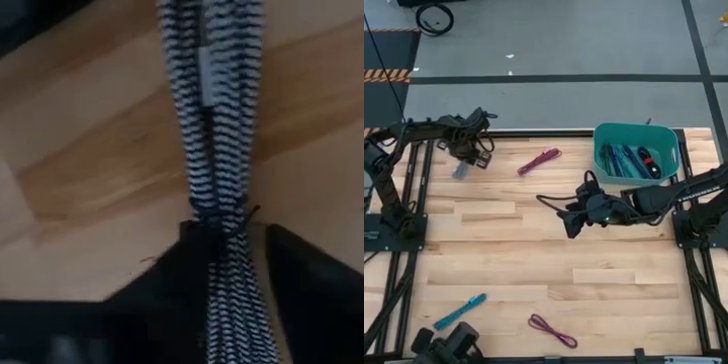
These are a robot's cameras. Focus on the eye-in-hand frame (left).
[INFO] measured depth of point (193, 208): 10 centimetres
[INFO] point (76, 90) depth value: 12 centimetres
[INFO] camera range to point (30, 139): 13 centimetres
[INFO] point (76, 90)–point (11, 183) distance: 5 centimetres
